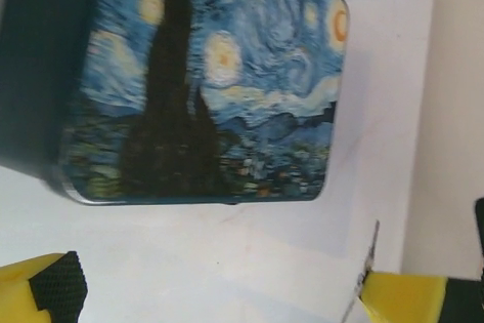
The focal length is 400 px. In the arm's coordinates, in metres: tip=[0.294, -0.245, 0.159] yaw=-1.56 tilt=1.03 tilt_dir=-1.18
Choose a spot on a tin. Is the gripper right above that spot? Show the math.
Tin: at (202, 51)
Spot straight below the gripper: (0, 185)
Gap right in the picture ≈ 0.046 m
Gap up in the picture ≈ 0.056 m
Picture right, in the arm's axes = (cos(yaw), sin(yaw)) = (cos(-1.56), sin(-1.56)) = (0.011, -1.000)
Picture up, in the arm's axes = (-sin(yaw), cos(yaw)) = (1.000, 0.011)
Move = gap right · picture right + gap up · picture up = 0.046 · (0.011, -1.000) + 0.056 · (1.000, 0.011) = (0.057, -0.045) m
Goal = tip + move = (0.294, -0.245) + (0.057, -0.045) = (0.351, -0.290) m
Length of the move = √(0.057² + (-0.045)²) = 0.073 m
Lined up (within 0.02 m)? 0.073 ≥ 0.02, so no
